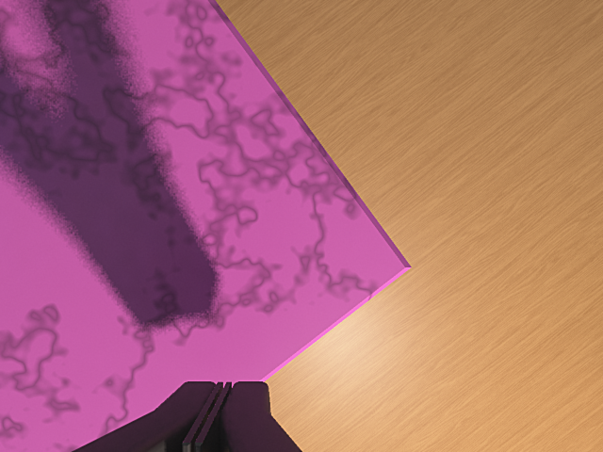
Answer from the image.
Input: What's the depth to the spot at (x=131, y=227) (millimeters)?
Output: Estimated at 123 mm.
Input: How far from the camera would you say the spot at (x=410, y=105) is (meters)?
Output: It's about 0.911 m away.
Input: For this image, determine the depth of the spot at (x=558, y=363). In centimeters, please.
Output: Looks like 102.6 cm.
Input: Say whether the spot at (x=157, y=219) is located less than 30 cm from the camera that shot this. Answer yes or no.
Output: Yes.
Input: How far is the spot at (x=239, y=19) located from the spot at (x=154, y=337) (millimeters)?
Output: It's about 857 mm.
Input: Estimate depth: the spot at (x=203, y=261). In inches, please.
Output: It's about 5.0 in away.
